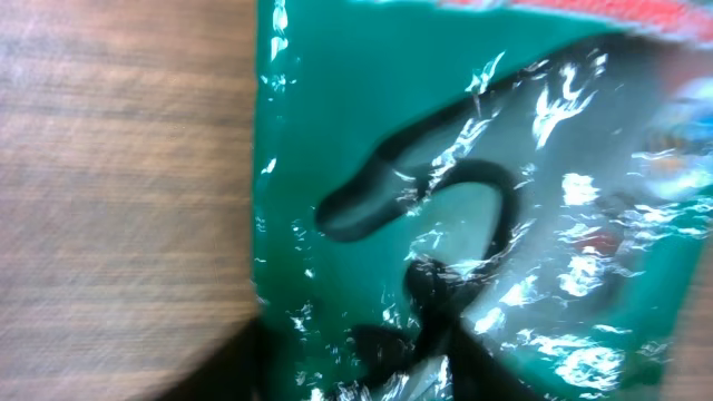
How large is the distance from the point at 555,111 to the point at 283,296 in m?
0.080

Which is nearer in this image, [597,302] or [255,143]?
[255,143]

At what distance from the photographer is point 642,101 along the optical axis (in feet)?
0.298

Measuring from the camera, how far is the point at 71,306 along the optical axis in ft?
0.283

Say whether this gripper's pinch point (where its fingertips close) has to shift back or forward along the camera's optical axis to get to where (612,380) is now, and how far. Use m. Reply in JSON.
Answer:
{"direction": "forward", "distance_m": 0.022}

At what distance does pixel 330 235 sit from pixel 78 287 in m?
0.062

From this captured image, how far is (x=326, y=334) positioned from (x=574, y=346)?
78 millimetres

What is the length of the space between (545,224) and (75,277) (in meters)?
0.118

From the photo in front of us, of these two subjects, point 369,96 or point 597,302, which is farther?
point 597,302

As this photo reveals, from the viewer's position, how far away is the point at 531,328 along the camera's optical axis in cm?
10.5

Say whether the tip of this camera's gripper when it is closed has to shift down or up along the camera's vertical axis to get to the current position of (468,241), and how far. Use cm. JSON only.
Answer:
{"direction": "up", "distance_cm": 2.4}

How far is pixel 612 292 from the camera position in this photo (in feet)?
0.353

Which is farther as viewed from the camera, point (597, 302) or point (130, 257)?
point (597, 302)

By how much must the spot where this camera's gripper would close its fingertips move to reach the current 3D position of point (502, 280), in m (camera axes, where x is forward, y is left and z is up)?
(0.002, -0.041, 0.013)

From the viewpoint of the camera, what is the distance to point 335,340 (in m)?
0.089

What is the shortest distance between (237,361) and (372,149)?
51mm

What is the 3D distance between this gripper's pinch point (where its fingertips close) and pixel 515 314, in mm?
47

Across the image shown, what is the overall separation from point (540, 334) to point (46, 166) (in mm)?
134

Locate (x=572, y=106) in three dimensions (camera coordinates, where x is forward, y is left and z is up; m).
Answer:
(0.088, -0.054, 0.023)

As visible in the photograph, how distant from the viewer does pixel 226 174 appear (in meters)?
0.086

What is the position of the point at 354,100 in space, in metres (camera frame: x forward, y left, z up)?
(0.079, 0.000, 0.022)

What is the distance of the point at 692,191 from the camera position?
10.1 centimetres

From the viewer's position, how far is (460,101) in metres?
0.082

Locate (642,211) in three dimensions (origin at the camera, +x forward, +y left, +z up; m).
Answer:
(0.101, -0.082, -0.003)

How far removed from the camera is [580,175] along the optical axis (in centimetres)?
9.4
